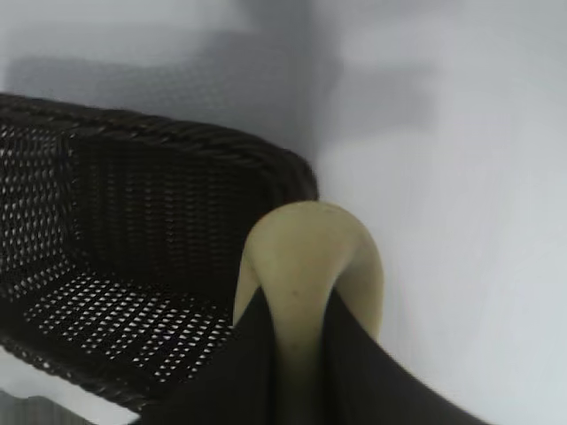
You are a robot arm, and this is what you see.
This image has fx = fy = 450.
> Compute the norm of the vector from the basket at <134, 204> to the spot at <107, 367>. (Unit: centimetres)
12.3 centimetres
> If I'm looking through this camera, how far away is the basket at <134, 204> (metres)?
0.366 metres
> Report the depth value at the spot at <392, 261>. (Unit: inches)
11.9 inches
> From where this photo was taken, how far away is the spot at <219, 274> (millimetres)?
349 millimetres
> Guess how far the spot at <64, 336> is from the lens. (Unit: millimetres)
336 millimetres
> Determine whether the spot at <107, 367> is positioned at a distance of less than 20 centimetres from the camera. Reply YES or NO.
NO
